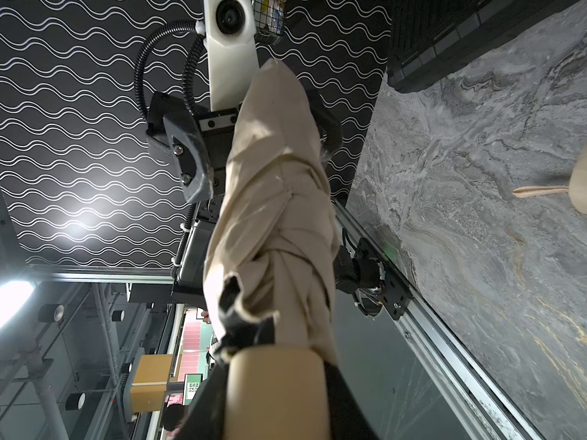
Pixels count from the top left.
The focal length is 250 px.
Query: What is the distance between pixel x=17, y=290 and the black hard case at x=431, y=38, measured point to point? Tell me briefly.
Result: roughly 104.1 centimetres
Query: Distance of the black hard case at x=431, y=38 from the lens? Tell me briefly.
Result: Close to 38.2 centimetres.
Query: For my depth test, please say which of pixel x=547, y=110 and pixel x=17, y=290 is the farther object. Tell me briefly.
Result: Pixel x=17, y=290, it's more distant.
